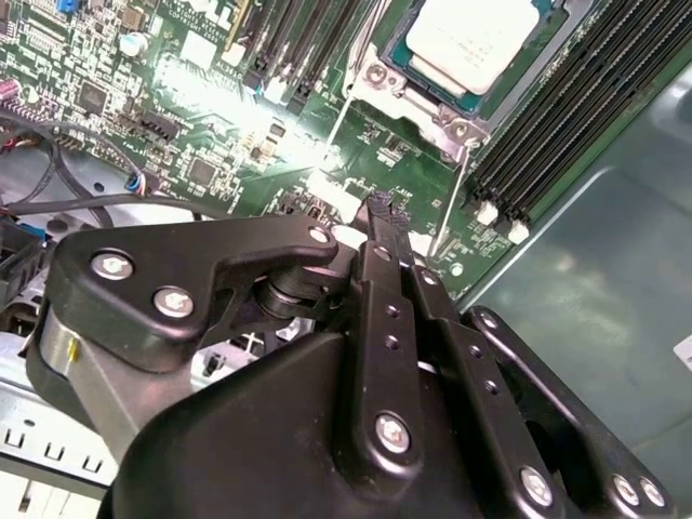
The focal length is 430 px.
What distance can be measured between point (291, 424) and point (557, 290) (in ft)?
0.550

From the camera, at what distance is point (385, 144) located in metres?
0.208

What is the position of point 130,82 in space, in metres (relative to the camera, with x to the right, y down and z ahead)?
(-0.098, -0.080, 0.195)

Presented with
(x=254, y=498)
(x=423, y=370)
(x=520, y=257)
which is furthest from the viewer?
(x=520, y=257)

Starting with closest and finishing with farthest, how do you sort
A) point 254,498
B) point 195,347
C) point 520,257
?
point 254,498
point 195,347
point 520,257

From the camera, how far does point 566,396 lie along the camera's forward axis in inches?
4.00

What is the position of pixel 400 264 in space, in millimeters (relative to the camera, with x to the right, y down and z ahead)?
(17, 2, 129)

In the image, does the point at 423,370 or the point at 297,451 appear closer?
the point at 297,451

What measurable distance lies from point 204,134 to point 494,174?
144mm

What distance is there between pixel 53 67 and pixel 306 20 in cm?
11.8

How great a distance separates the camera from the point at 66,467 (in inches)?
8.55

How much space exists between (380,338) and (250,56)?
0.143 m

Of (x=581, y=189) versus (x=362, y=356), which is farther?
(x=581, y=189)

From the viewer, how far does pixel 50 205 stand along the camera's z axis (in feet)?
0.680

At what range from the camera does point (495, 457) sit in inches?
2.68

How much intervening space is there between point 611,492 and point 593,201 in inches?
6.19

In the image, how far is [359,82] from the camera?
18.6cm

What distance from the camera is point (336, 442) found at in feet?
0.209

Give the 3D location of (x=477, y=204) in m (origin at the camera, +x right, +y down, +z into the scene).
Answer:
(0.064, -0.025, 0.205)

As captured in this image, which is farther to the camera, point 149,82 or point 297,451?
point 149,82

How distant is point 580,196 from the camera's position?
0.211 metres

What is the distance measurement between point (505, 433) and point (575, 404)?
0.123 ft

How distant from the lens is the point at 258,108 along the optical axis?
201mm
